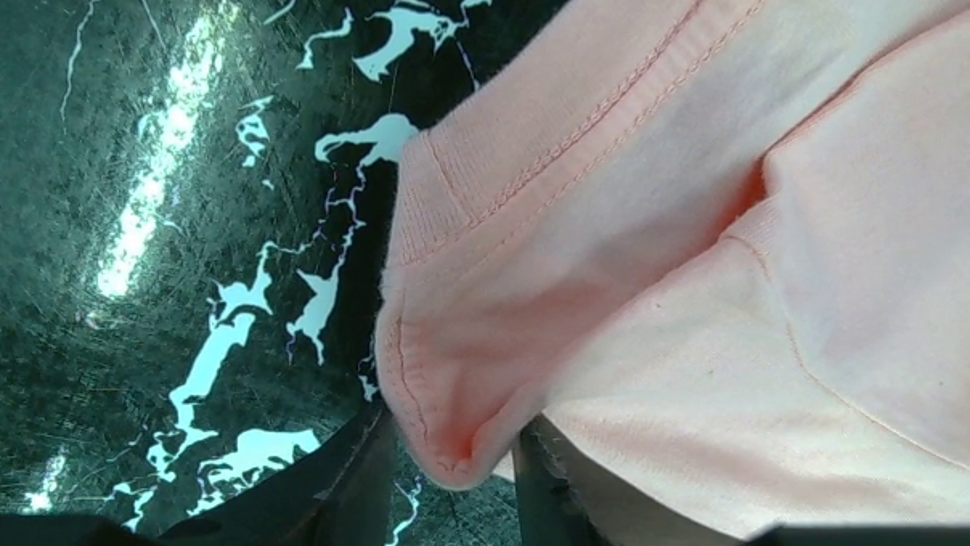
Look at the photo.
Operator: What's the sideways correction so the jaws line up with the cloth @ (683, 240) in centimeters? Answer in a sentence.
Robot: The TCP must translate sideways to align with the cloth, by 5.2cm right.
Operator: Tell me how far into the scene the cloth sits, measured from the camera. Give it in centimeters. Tell me briefly.
Robot: The picture puts the cloth at a depth of 14.1cm.
